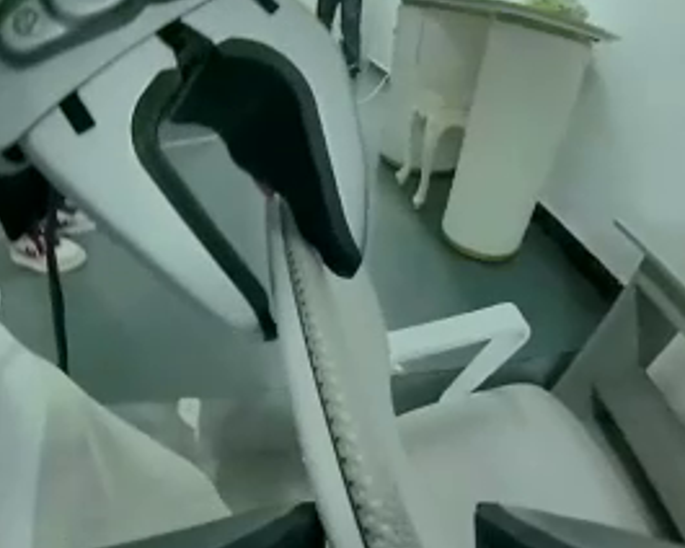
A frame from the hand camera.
| depth of the spot at pixel (71, 254) | 111.3 cm |
| line length the spot at pixel (71, 254) to the spot at pixel (184, 213) | 127.4 cm |
| measured depth of the spot at pixel (184, 213) | 11.4 cm |
| estimated depth of the spot at pixel (471, 84) | 149.2 cm |
| Distance (the spot at pixel (148, 404), the spot at pixel (239, 45)) | 88.0 cm |
| the spot at pixel (239, 45) camera range | 11.7 cm |
| farther from viewpoint the spot at pixel (445, 14) vs the spot at pixel (301, 29) | the spot at pixel (445, 14) |
| sensor-to-spot at pixel (148, 404) distance | 81.4 cm |
